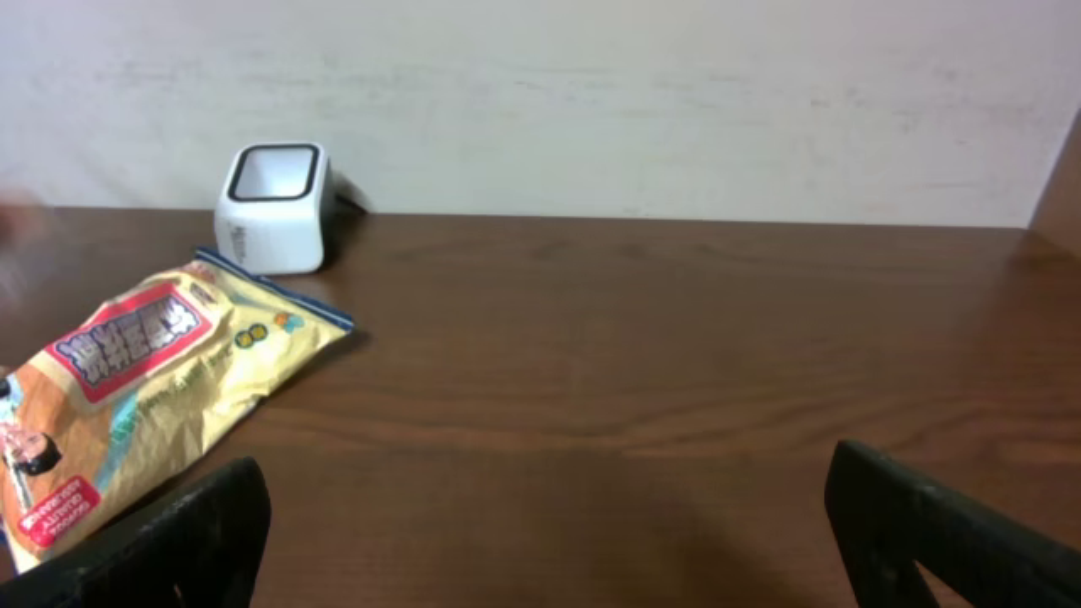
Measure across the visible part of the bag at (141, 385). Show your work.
True size ≈ 9.1 cm
Edge pixels: (91, 317), (195, 459)
Size in pixels = √((195 − 91)² + (459 − 317)²) = 176 px
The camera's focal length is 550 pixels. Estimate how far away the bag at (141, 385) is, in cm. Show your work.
Depth = focal length × true size / size in pixels = 550 × 9.1 / 176 = 28.4 cm
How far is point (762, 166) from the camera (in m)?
0.59
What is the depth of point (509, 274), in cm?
50.1
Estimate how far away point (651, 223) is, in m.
0.61
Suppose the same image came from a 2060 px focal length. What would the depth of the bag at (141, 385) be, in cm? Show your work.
Depth = focal length × true size / size in pixels = 2060 × 9.1 / 176 = 106.5 cm
